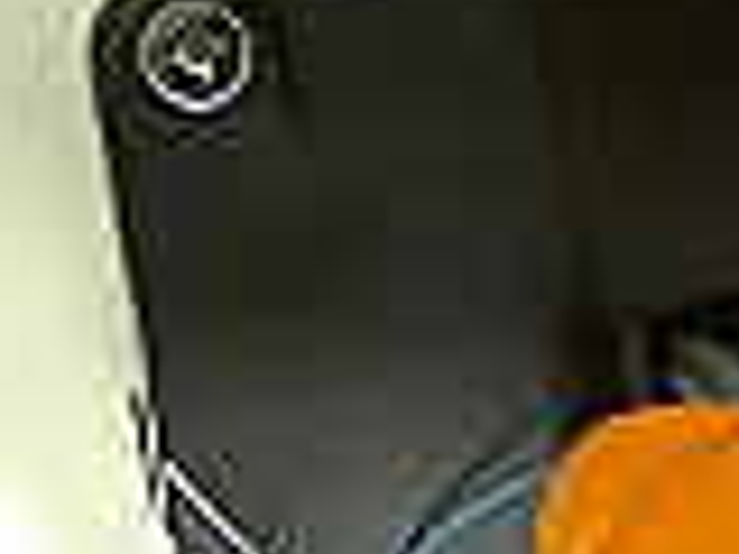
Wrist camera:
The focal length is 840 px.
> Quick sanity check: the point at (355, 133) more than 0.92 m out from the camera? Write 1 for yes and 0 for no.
0
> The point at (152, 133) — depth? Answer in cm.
Around 42.2 cm
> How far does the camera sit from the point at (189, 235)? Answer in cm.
Around 41.7 cm
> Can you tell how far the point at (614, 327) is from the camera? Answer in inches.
Around 15.7 in
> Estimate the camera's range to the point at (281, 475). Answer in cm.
Around 40.0 cm
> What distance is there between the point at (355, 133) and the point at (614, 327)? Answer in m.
Around 0.162 m
